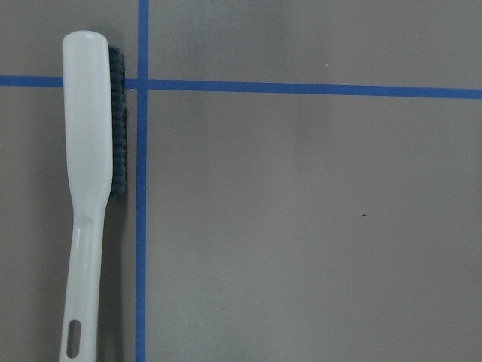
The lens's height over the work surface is 14 in.
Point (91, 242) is 2 in above the work surface.
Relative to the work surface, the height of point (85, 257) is 2 in.
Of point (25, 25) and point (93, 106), point (25, 25) is lower.
